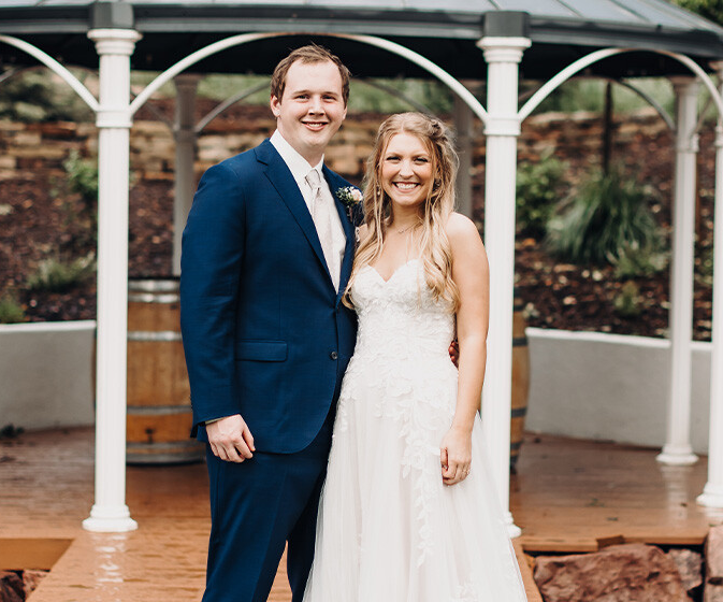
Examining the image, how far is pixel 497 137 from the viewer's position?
7525 mm

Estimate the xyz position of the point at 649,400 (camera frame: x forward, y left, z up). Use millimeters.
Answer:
(10910, -2170, -750)

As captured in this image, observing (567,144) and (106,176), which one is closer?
(106,176)

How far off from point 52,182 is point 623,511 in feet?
34.5

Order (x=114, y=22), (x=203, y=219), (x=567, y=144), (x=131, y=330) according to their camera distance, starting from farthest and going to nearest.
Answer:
(x=567, y=144)
(x=131, y=330)
(x=114, y=22)
(x=203, y=219)

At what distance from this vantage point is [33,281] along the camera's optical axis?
14780 mm

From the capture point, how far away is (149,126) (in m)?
18.1

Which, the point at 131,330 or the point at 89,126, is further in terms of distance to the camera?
the point at 89,126

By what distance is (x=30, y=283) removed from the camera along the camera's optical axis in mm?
14809

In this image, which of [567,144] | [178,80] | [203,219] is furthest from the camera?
[567,144]

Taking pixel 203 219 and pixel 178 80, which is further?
pixel 178 80

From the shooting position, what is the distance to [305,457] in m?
4.31

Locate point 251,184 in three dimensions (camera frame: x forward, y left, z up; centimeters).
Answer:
(432, 33, 35)

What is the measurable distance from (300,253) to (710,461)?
4.85m

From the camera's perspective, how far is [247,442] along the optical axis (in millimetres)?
4208

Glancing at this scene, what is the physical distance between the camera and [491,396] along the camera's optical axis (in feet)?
24.9

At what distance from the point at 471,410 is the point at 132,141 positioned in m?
14.1

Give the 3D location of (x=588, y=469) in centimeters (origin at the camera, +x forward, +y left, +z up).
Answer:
(981, -154, -114)

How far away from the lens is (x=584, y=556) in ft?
24.4

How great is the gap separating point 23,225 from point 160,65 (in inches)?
219

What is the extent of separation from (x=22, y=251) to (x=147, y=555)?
9.16 meters

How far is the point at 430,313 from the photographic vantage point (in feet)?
14.5

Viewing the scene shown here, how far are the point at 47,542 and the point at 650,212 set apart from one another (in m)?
10.6
